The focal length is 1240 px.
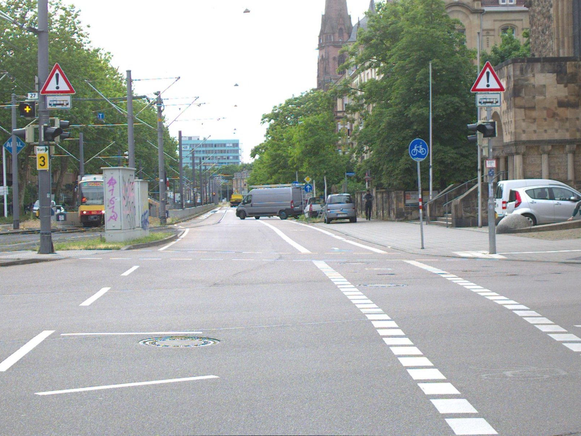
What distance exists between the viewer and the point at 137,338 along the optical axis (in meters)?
12.4

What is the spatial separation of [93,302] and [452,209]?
42.4 m

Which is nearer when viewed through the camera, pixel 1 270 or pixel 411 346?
pixel 411 346

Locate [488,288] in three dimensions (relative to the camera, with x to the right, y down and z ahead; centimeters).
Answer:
(291, 103, 1830)

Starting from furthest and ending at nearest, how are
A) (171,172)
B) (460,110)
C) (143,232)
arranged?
(171,172) > (460,110) > (143,232)

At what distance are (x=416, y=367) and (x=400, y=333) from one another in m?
2.28

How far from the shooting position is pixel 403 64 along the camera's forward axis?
69.4 metres

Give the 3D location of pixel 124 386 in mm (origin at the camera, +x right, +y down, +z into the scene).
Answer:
(-1282, 1291, 9612)

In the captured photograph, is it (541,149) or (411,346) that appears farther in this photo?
(541,149)

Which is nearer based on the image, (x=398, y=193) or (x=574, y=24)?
(x=574, y=24)

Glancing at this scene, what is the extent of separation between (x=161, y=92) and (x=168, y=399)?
203ft

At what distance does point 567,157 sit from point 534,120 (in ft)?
6.90

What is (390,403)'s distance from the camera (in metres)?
8.72

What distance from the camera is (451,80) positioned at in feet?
220

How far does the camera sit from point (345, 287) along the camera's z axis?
18.9 meters

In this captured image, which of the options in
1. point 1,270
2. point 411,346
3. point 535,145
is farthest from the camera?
point 535,145

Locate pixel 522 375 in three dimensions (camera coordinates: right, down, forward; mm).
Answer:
(1833, 1240, 9873)

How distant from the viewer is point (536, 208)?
143ft

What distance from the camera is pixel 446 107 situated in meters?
65.6

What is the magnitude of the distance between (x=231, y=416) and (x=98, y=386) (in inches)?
67.6

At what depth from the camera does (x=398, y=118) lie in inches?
2582

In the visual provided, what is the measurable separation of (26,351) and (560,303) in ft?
23.6

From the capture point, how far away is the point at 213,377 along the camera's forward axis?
998 cm
